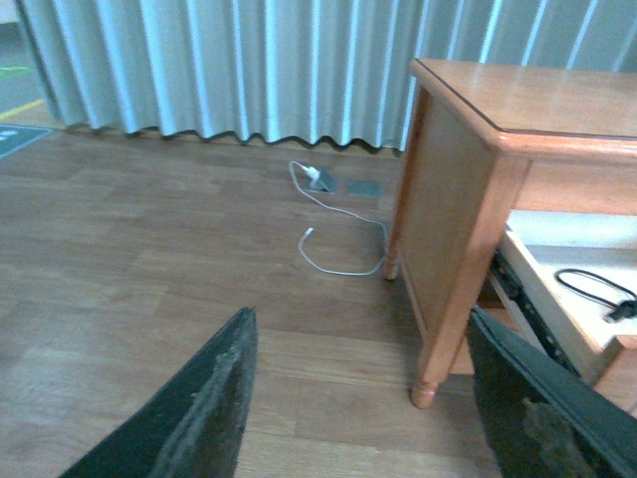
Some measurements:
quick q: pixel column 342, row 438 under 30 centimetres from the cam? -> no
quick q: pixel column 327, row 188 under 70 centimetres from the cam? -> no
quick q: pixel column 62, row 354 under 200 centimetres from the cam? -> yes
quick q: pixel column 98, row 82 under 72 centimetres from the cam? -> no
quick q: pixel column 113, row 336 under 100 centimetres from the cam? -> yes
